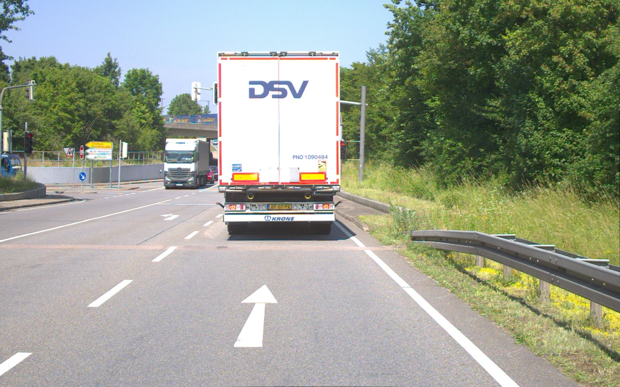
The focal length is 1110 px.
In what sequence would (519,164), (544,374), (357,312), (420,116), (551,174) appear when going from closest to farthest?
(544,374)
(357,312)
(551,174)
(519,164)
(420,116)

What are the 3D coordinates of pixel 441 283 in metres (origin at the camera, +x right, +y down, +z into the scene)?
(1.79, 1.25, 14.73)

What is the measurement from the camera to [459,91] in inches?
1639

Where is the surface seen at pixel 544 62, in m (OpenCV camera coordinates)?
(6.39, -3.43, 29.88)

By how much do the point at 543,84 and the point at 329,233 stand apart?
876 centimetres

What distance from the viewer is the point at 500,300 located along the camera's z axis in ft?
41.1

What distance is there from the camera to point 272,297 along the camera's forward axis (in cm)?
1296

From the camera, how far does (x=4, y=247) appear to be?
20.5 meters

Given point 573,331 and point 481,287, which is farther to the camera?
point 481,287

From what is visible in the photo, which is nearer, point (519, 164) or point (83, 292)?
point (83, 292)

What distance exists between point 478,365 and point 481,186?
2867 centimetres

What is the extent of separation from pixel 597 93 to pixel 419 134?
2448 centimetres

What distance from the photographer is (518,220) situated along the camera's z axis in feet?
80.3

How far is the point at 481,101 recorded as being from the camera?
1554 inches

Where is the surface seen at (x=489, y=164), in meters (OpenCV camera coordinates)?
(6.12, -0.82, 37.32)

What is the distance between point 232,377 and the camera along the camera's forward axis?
8096mm

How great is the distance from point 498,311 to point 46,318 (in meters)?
4.67

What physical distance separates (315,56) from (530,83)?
9.35m

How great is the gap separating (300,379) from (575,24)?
75.7 feet

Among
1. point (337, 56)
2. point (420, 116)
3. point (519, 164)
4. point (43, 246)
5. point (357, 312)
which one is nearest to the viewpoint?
point (357, 312)

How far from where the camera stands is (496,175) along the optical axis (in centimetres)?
3669

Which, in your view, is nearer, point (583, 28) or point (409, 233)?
point (409, 233)

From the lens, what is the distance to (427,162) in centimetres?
5203
